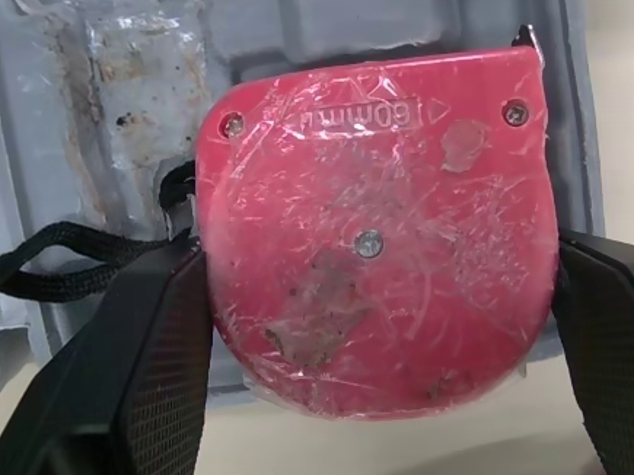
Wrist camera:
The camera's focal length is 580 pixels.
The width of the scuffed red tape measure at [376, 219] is 2 in.
